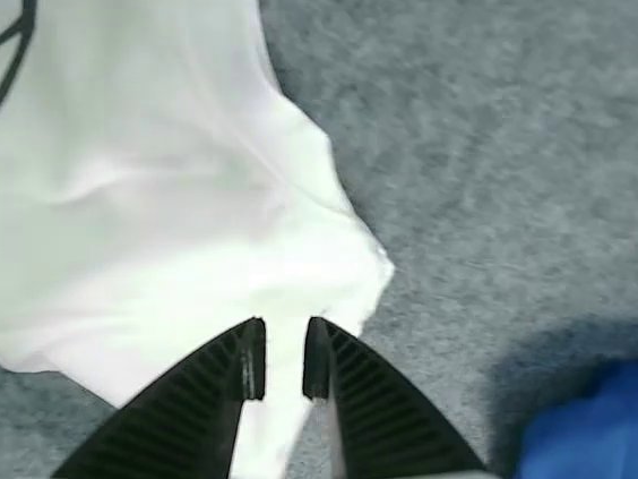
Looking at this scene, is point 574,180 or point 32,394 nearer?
point 574,180

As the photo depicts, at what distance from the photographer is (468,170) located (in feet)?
0.57

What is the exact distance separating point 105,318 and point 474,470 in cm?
17.0

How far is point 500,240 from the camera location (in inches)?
7.29

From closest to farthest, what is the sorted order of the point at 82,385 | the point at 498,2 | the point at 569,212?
the point at 498,2, the point at 569,212, the point at 82,385

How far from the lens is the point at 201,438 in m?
0.09

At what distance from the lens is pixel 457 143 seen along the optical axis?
16.9cm

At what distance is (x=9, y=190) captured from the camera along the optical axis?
0.18m

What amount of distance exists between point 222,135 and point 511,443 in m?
0.19

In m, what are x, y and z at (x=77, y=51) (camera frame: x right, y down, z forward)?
(-0.075, -0.058, 0.161)

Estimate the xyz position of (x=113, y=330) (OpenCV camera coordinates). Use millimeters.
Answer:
(-85, 37, 213)

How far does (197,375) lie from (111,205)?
0.341 ft

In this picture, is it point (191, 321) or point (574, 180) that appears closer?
point (574, 180)

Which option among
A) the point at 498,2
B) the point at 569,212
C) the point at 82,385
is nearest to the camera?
the point at 498,2

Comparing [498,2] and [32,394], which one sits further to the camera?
[32,394]

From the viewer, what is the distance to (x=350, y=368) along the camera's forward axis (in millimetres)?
108

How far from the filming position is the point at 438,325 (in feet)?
0.67

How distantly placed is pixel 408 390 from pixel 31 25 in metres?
0.15

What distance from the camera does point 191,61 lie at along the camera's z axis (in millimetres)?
162

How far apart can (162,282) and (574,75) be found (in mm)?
160

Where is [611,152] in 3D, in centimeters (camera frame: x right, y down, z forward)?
(9.6, -2.9, 16.7)

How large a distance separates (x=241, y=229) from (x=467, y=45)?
0.319ft

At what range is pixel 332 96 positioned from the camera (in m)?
0.16
